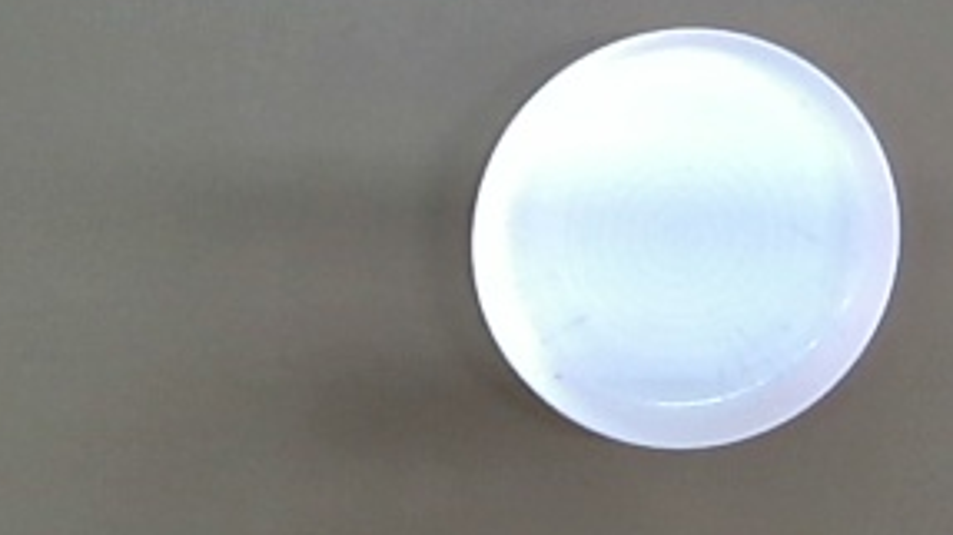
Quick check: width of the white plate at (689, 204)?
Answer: Approximately 185 millimetres.
